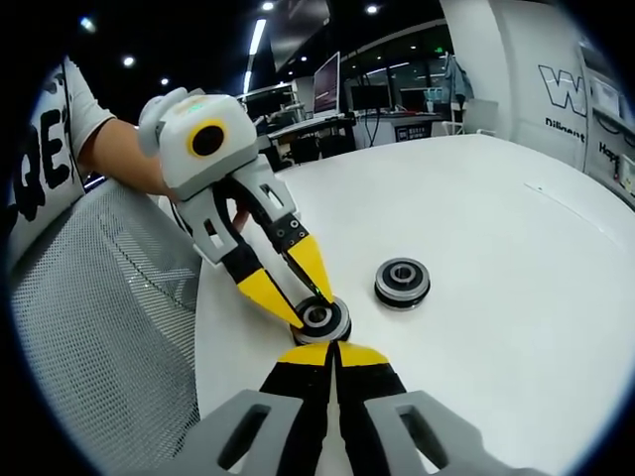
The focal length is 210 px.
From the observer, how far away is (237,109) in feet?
0.355

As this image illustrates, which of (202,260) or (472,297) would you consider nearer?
(472,297)

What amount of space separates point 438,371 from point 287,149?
4001 mm

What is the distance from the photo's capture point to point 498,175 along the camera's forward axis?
315 mm

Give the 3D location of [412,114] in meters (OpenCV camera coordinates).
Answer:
(0.888, -1.330, 1.734)

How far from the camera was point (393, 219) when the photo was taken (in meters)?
0.245

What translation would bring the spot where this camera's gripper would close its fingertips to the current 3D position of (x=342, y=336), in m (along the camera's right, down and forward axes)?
(0.007, -0.002, 0.000)

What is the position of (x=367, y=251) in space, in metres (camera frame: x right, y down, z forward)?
(0.042, 0.008, 0.208)

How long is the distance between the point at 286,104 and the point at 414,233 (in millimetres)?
4162

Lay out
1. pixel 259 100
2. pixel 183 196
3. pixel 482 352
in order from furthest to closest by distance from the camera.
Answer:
pixel 259 100, pixel 183 196, pixel 482 352

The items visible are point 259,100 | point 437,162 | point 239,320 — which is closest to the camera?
point 239,320

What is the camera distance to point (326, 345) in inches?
4.07

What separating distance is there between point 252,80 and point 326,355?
520.0 centimetres

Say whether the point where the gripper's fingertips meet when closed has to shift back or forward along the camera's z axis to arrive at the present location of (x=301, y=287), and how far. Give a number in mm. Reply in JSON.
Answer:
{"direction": "forward", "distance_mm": 61}

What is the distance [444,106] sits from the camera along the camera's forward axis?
1.713 meters

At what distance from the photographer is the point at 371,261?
0.194 m

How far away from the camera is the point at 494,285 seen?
0.439 ft

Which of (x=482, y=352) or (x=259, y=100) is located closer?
(x=482, y=352)

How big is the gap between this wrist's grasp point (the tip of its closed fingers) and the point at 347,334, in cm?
1.2

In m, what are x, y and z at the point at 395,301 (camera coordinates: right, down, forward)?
(0.049, 0.041, 0.138)

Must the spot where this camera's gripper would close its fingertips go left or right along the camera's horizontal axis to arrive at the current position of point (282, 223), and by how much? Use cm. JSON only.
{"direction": "left", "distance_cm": 3.4}

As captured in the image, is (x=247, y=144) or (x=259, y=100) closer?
(x=247, y=144)

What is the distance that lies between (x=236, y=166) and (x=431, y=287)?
0.596ft

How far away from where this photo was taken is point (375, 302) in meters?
0.155

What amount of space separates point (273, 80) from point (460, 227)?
17.046 feet

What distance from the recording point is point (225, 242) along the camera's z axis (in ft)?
0.429

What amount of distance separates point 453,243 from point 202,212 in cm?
23.0
